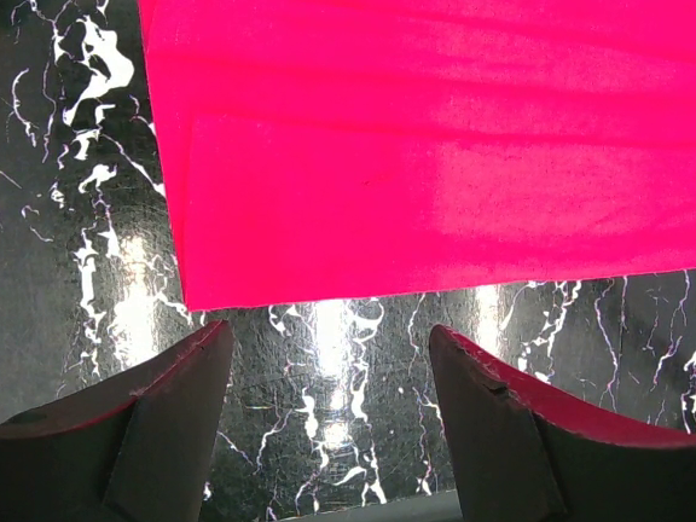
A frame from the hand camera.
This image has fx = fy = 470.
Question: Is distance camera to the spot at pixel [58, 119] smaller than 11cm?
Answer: No

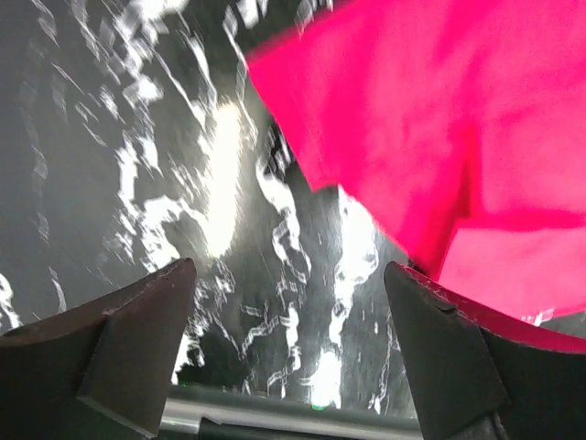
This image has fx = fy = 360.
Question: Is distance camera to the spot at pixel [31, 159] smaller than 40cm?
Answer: Yes

